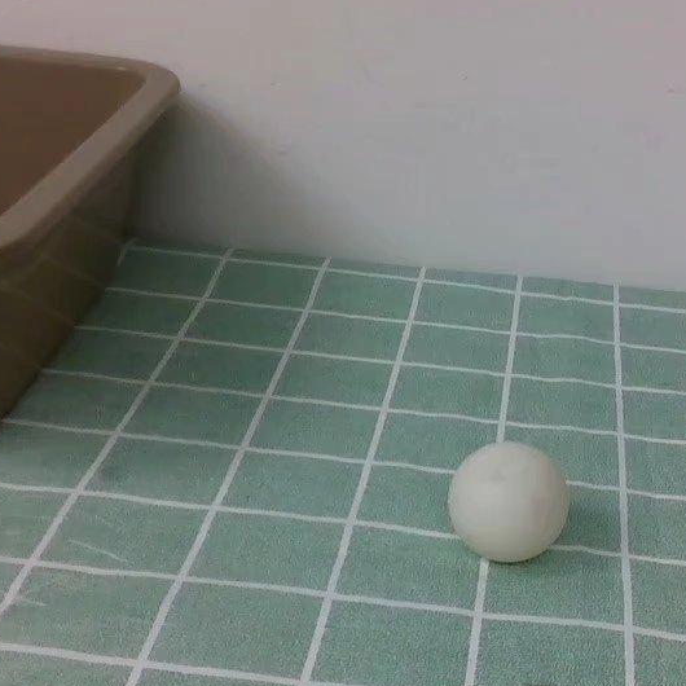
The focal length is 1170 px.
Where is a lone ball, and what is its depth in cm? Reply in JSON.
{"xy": [510, 502], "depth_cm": 38.0}
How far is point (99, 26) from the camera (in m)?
0.550
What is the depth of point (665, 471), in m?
0.456
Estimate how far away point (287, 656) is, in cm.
35.4
